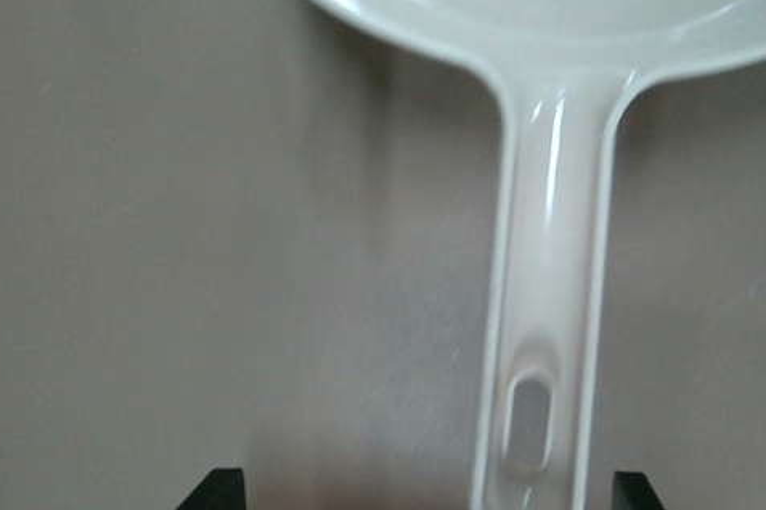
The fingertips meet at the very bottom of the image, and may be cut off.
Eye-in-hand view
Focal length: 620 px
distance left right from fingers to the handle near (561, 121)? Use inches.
1.4 inches to the right

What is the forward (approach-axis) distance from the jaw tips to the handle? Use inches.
0.6 inches

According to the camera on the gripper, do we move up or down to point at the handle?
up

